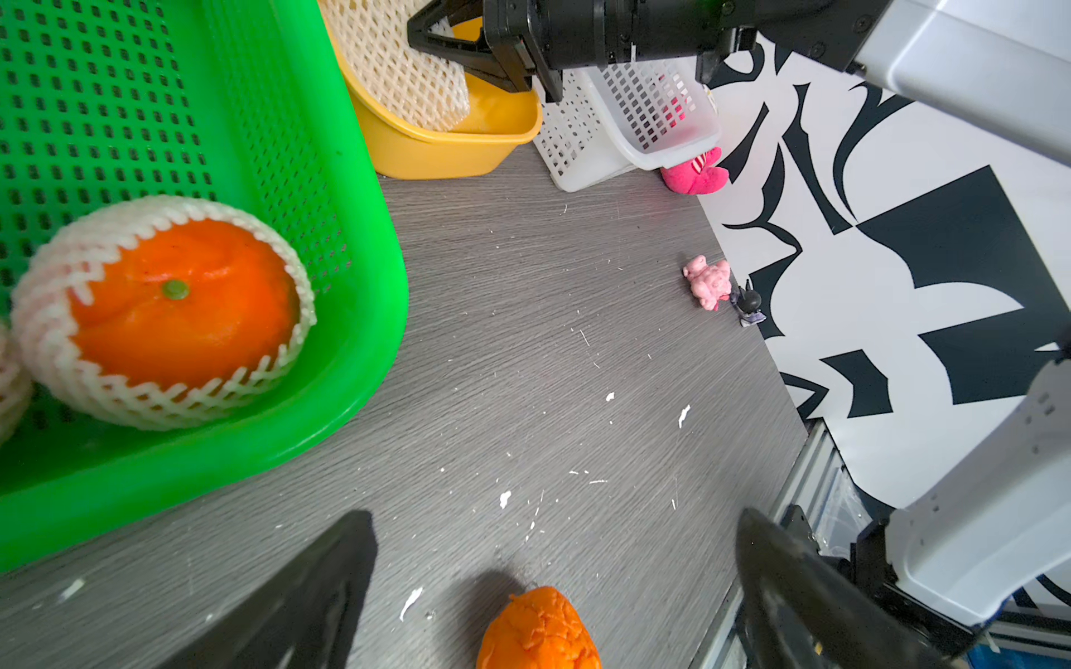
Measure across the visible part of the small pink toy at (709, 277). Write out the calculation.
Physical size ≈ 6.7 cm
Edges: (695, 258), (726, 300)
Apparent size = √((726 - 695)² + (300 - 258)²) = 52 px
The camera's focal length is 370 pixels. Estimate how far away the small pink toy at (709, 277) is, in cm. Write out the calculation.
Distance = focal length × physical size / apparent size = 370 × 6.7 / 52 = 47.7 cm
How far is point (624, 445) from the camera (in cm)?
34.4
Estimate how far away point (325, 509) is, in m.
0.197
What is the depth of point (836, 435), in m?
0.629
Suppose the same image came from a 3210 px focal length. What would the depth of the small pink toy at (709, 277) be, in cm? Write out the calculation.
Distance = focal length × physical size / apparent size = 3210 × 6.7 / 52 = 413.6 cm
